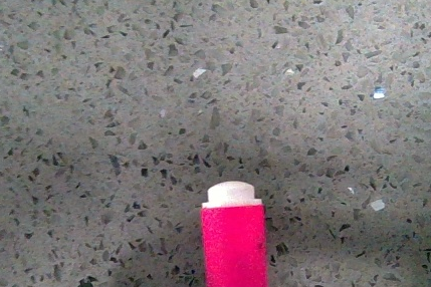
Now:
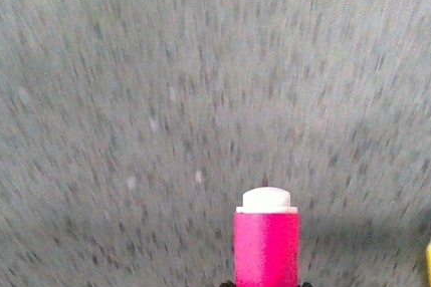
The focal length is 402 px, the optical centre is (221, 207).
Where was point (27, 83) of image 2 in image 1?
out of view
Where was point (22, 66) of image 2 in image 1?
out of view
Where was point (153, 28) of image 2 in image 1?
out of view
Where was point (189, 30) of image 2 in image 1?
out of view
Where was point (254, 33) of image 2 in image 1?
out of view
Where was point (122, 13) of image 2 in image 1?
out of view
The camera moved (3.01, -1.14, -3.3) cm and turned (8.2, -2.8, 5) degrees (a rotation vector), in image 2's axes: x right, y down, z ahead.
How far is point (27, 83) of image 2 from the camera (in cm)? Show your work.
In image 1: out of view, so can't triangulate
Depth by eye ≈ 16.7 cm
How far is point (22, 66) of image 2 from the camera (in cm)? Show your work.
In image 1: out of view, so can't triangulate
Depth by eye ≈ 16.8 cm
